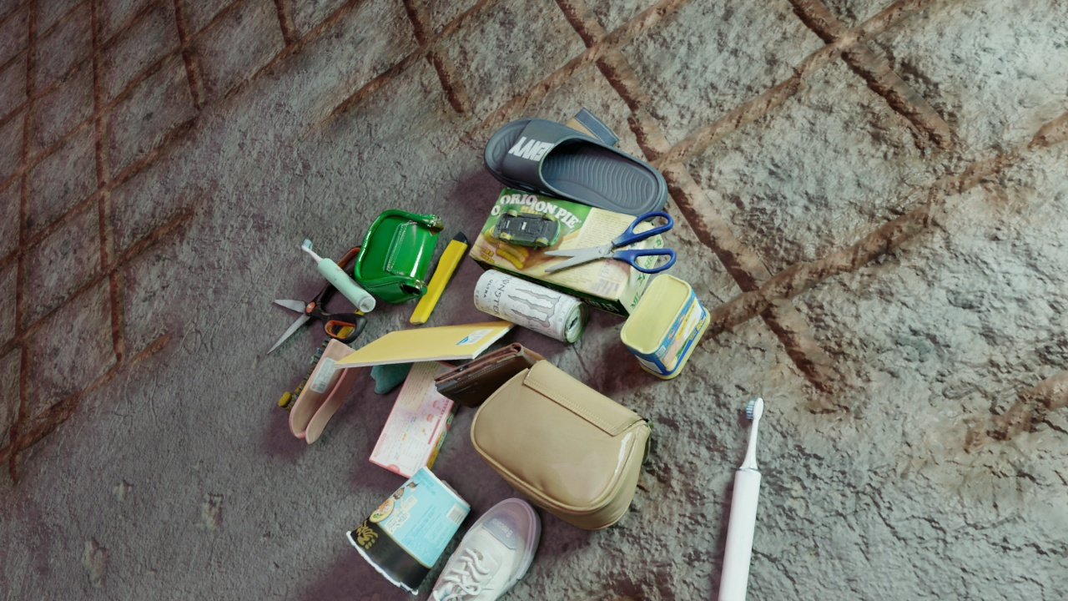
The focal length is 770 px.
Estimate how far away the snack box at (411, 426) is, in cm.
100.7
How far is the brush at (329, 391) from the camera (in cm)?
108.5
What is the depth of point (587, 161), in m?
0.98
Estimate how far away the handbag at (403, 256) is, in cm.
111.7
